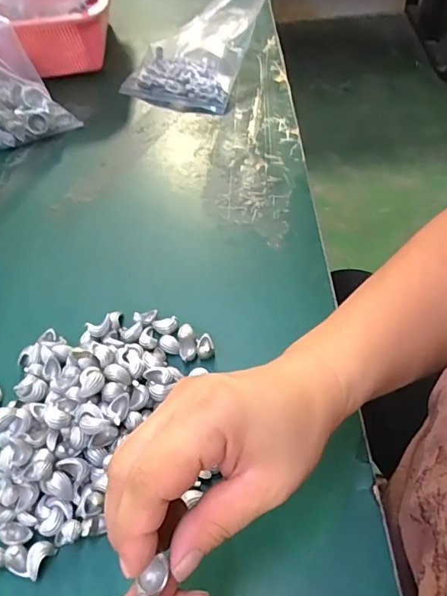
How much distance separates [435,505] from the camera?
19.4cm

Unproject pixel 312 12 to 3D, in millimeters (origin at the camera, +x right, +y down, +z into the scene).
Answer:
(403, -1290, 2119)

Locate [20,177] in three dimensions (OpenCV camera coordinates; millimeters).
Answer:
(-214, -128, 507)

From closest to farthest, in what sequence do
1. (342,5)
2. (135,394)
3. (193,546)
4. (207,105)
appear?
1. (193,546)
2. (135,394)
3. (207,105)
4. (342,5)

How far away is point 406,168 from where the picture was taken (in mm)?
1533

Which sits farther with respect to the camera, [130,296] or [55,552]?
[130,296]

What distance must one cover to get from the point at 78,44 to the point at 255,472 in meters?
0.55

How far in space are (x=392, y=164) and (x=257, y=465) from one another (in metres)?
1.57

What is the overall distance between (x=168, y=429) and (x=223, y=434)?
0.02 m

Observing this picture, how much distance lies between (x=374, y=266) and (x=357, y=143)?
541mm

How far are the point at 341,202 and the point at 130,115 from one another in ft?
3.26

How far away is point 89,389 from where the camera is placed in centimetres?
30.5

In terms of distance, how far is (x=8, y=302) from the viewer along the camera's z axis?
0.41 m

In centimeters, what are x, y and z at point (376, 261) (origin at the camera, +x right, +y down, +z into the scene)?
(45.2, -10.9, 135.4)

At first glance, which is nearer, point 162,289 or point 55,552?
point 55,552

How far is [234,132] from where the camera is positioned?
51.0 centimetres

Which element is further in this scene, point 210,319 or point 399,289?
point 210,319

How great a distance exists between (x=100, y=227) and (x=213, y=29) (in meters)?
0.30

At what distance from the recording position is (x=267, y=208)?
434mm

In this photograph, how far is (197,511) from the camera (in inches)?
7.77

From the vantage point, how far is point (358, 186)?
142.8 centimetres

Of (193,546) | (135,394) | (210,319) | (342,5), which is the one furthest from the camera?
(342,5)

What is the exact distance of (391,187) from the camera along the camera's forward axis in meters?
1.44
